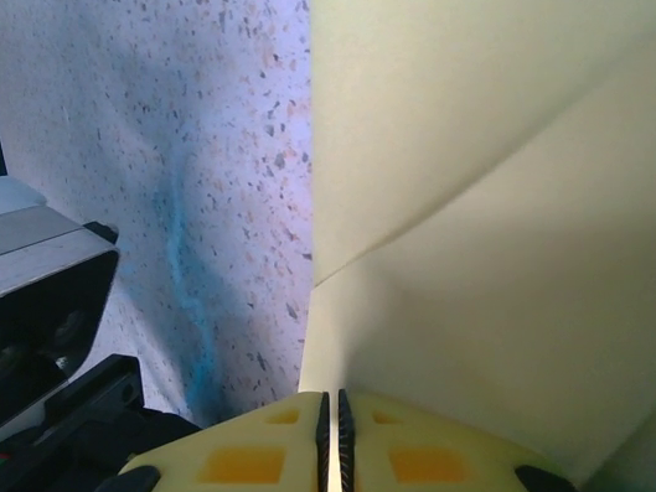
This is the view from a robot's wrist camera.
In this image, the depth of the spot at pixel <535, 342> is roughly 6.3cm.
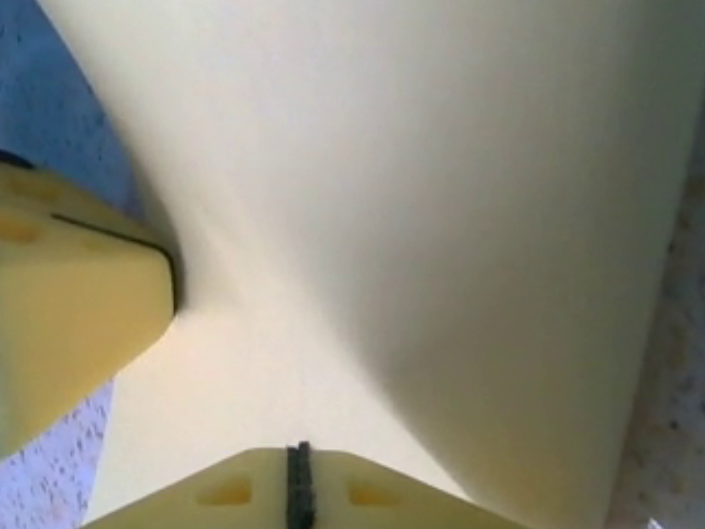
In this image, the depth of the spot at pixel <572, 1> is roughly 7.9cm.
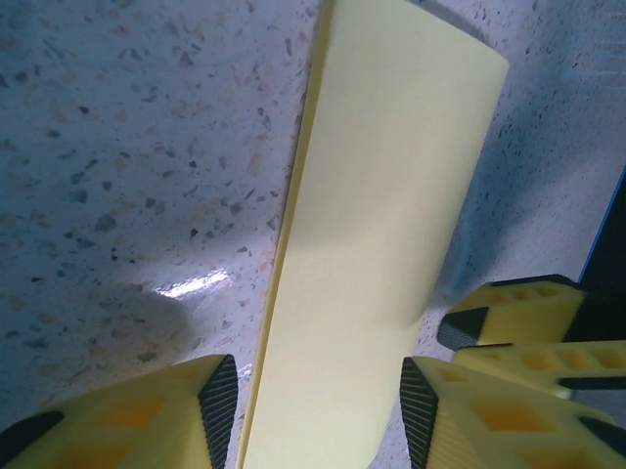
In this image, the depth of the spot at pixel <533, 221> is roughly 27.0cm.
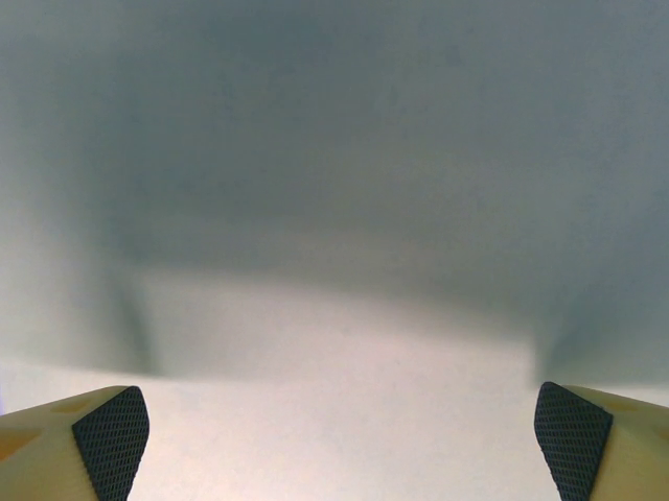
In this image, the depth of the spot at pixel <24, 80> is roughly 8.0cm.
